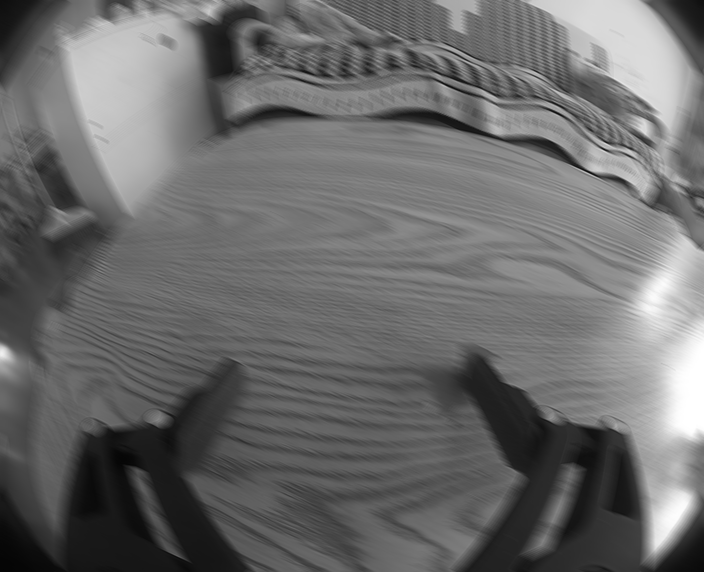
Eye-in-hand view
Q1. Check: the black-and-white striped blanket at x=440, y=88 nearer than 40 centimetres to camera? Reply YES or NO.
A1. NO

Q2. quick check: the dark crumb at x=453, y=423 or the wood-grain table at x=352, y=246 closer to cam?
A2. dark crumb

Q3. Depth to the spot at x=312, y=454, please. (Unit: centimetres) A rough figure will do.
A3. 10

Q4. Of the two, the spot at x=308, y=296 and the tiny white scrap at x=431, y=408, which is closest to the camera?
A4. tiny white scrap at x=431, y=408

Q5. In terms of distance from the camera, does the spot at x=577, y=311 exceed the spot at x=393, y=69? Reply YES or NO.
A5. NO

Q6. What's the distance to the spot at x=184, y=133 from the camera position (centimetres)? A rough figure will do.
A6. 95

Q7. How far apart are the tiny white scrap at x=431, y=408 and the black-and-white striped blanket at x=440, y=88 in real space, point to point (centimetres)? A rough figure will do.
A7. 78

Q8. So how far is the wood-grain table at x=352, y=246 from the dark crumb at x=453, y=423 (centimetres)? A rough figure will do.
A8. 12

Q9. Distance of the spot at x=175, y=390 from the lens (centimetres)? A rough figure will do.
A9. 11

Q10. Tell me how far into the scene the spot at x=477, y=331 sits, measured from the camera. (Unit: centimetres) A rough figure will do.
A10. 13

